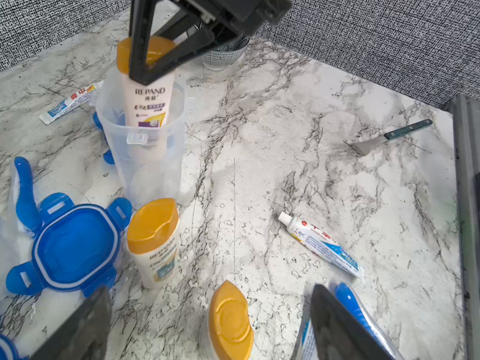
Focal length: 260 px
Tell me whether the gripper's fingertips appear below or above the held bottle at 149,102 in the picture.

below

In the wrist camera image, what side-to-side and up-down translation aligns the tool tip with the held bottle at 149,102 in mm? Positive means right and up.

[-43, +29]

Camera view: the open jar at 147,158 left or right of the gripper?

left

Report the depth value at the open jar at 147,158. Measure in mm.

221

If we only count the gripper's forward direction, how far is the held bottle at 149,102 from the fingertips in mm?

131

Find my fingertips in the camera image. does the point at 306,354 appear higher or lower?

lower

